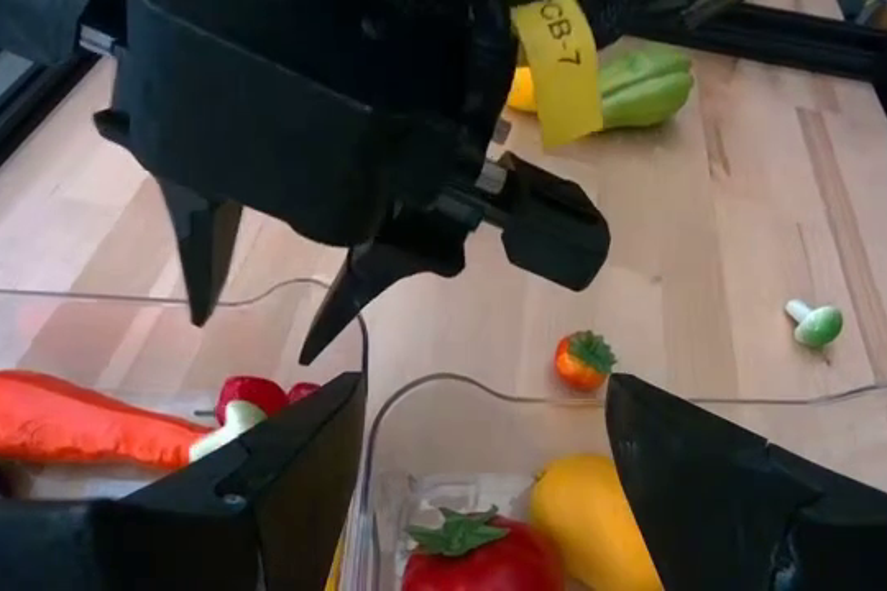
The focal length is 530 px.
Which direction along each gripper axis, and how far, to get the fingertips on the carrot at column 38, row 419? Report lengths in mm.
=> 200 mm to the left, then 81 mm down, then 115 mm forward
